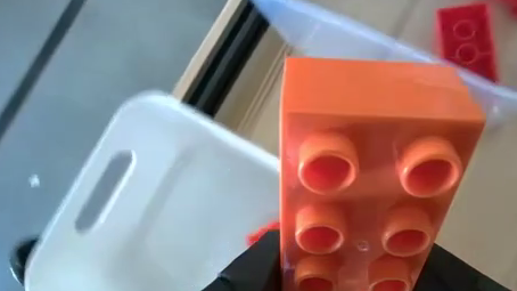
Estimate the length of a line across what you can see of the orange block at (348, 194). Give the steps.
Physical span ≈ 3.0 cm
Edge pixels: (280, 192), (451, 199)
Apparent span = √((451 − 280)² + (199 − 192)²) = 171 px
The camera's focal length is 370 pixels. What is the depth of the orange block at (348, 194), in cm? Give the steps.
Distance = focal length × physical span ÷ apparent span = 370 × 3.0 ÷ 171 = 6.5 cm
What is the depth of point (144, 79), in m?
1.315
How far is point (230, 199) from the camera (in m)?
0.270
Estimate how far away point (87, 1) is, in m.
1.426
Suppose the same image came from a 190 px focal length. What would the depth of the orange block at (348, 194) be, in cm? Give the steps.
Distance = focal length × physical span ÷ apparent span = 190 × 3.0 ÷ 171 = 3.3 cm
